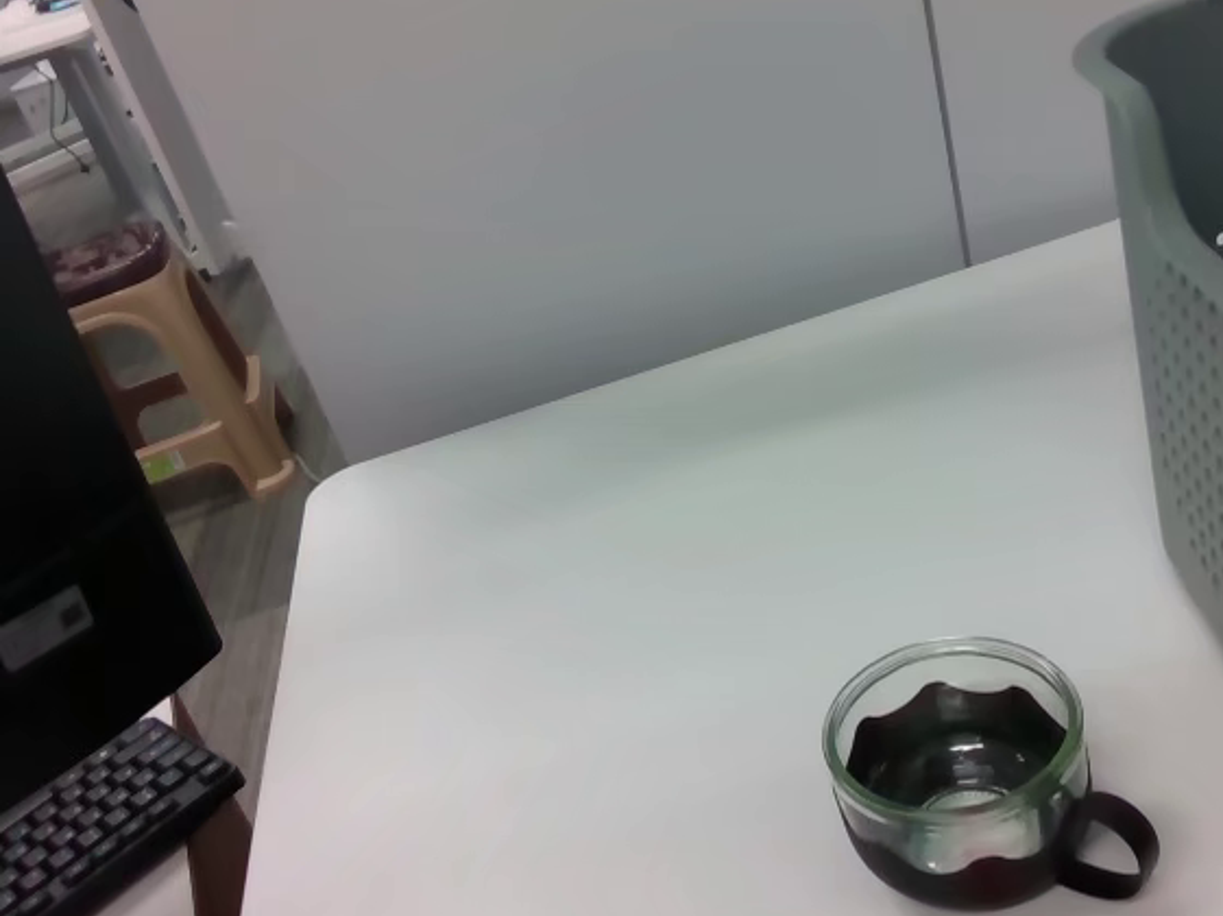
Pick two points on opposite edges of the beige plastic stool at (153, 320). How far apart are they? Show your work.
Real span ≈ 49.8 cm
Opposite edges: (108, 233), (231, 469)
Apparent span = √((231 - 108)² + (469 - 233)²) = 266 px
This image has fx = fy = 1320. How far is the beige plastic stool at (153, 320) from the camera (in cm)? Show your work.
Distance from the camera = focal length × real span / apparent span = 1320 × 49.8 / 266 = 247.1 cm
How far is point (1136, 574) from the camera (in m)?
0.484
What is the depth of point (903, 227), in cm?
75.4
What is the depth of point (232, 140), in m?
0.691
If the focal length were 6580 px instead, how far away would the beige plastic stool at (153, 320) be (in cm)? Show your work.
Distance from the camera = focal length × real span / apparent span = 6580 × 49.8 / 266 = 1231.9 cm
